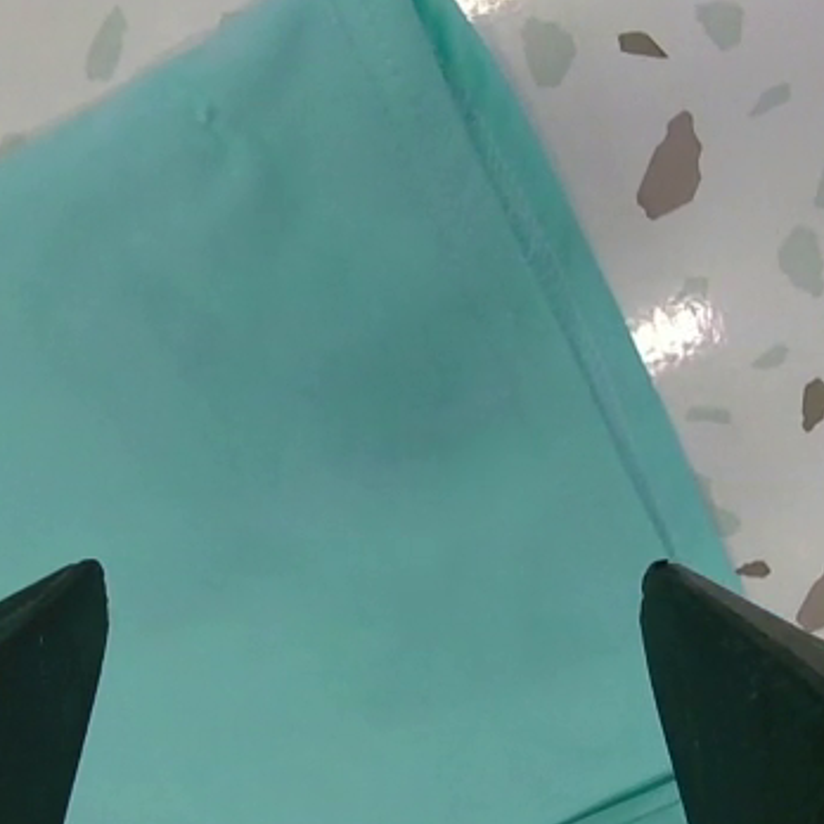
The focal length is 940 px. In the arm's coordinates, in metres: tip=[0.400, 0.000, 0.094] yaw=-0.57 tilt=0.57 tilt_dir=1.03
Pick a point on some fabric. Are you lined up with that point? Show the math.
Fabric: at (271, 342)
Going straight down, the gripper lands at: (380, 446)
Offset right in the image ≈ -0.026 m
Offset up in the image ≈ 0.026 m
Image right, in the arm's axes = (cos(yaw), sin(yaw)) = (cos(-0.57), sin(-0.57)) = (0.842, -0.540)
Image up, in the arm's axes = (-sin(yaw), cos(yaw)) = (0.540, 0.842)
Move = offset right × image right + offset up × image up = -0.026 × (0.842, -0.540) + 0.026 × (0.540, 0.842) = (-0.008, 0.036) m
Goal = tip + move = (0.400, 0.000) + (-0.008, 0.036) = (0.392, 0.036) m
Distance to move = √((-0.008)² + 0.036²) = 0.037 m
Lined up (within 0.02 m)? 0.037 ≥ 0.02, so no
